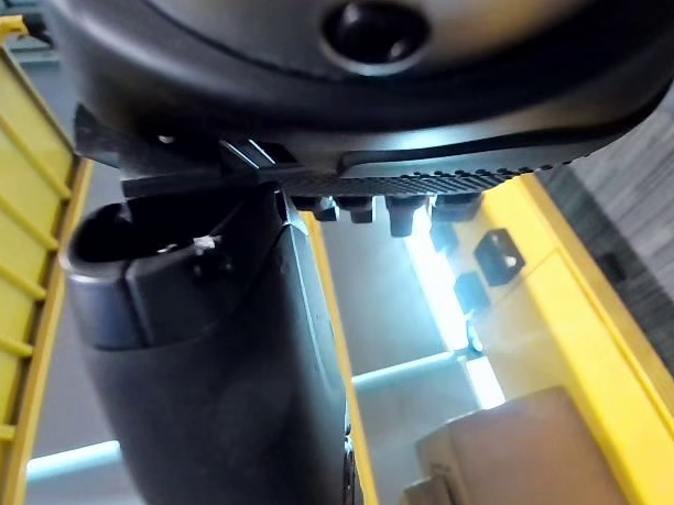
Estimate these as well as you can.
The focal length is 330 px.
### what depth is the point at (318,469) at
75 mm

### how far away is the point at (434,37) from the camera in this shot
45 mm

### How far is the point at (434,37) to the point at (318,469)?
85 mm

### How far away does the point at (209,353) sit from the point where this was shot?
56 mm

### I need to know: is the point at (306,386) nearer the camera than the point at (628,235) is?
yes

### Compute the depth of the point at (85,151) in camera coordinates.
64 mm

